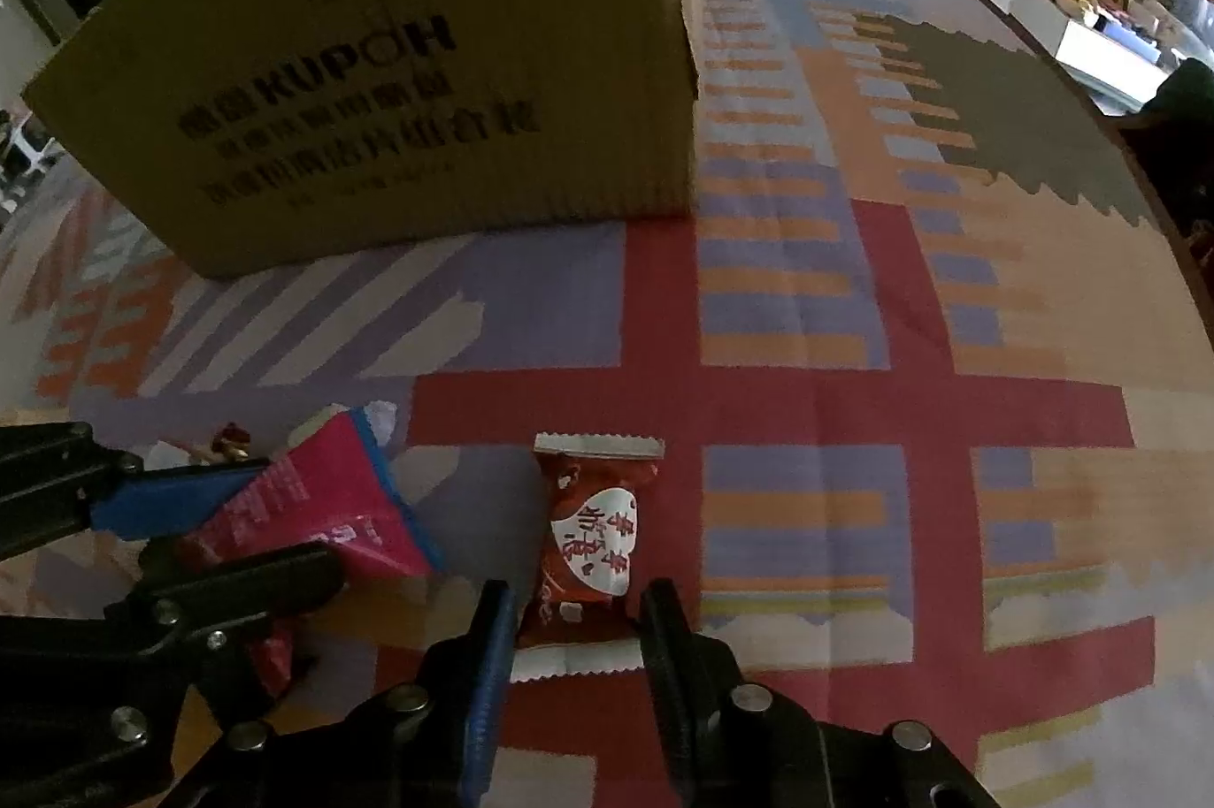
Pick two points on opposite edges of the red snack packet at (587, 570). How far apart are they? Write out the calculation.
Physical span: about 5.9 cm
Endpoints: (578, 672), (600, 435)
Apparent span = sqrt((600 - 578)^2 + (672 - 435)^2) = 238 px
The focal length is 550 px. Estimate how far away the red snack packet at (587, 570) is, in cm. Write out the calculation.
Distance = focal length * physical span / apparent span = 550 * 5.9 / 238 = 13.6 cm
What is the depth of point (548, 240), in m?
0.189
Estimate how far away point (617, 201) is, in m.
0.172
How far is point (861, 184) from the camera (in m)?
0.177
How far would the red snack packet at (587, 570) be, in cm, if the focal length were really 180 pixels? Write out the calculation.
Distance = focal length * physical span / apparent span = 180 * 5.9 / 238 = 4.5 cm
